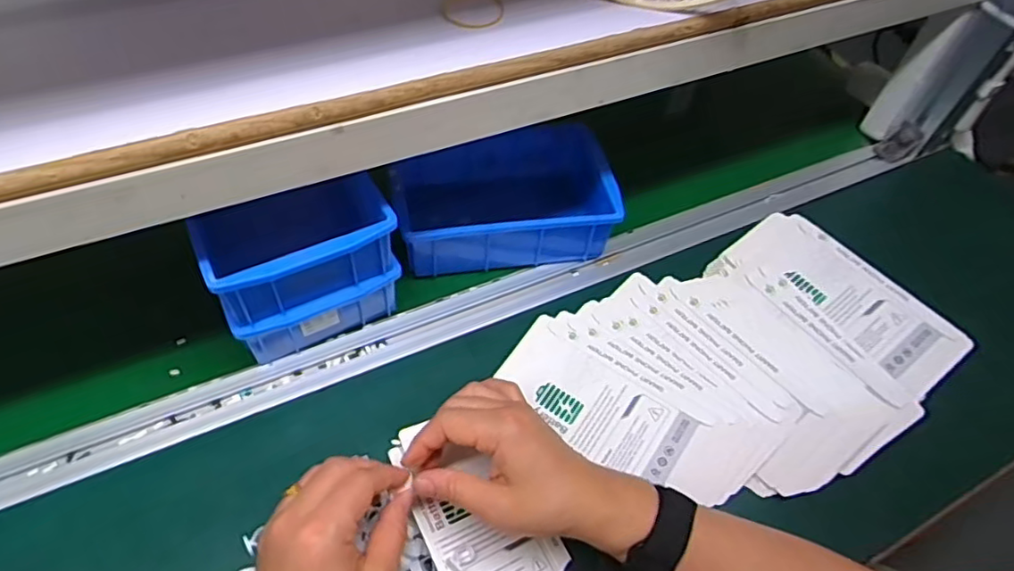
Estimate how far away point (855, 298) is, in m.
0.527
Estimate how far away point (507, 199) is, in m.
0.555
